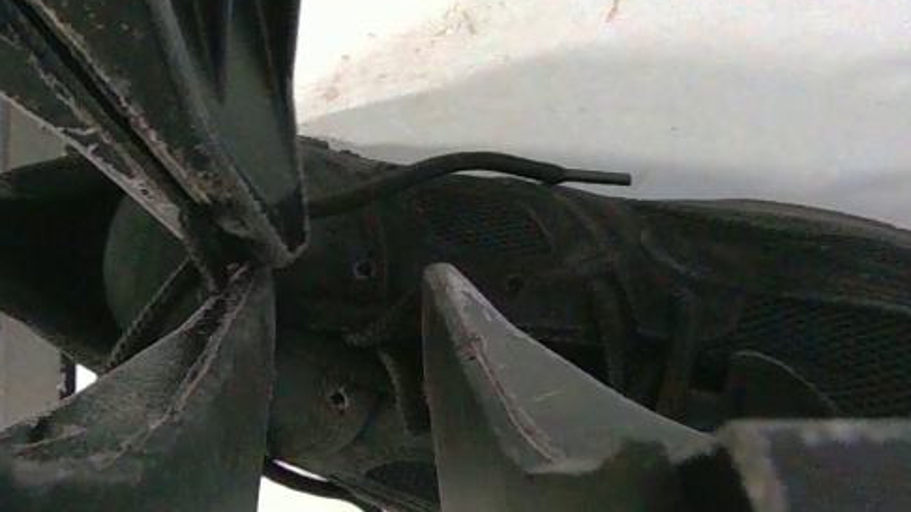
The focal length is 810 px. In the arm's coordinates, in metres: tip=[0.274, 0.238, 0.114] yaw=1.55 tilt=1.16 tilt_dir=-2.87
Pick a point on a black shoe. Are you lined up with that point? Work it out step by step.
Black shoe: at (741, 308)
Going straight down, the gripper lands at: (375, 286)
Error right in the picture ≈ 0.061 m
Error up in the picture ≈ -0.005 m
Picture right, in the arm's axes = (cos(yaw), sin(yaw)) = (cos(1.55), sin(1.55)) = (0.021, 1.000)
Picture up, in the arm's axes = (-sin(yaw), cos(yaw)) = (-1.000, 0.021)
Move = error right · picture right + error up · picture up = 0.061 · (0.021, 1.000) + (-0.005) · (-1.000, 0.021) = (0.006, 0.061) m
Target = tip + move = (0.274, 0.238) + (0.006, 0.061) = (0.280, 0.299) m
Length of the move = √(0.006² + 0.061²) = 0.061 m
Lined up (within 0.02 m)? 0.061 ≥ 0.02, so no
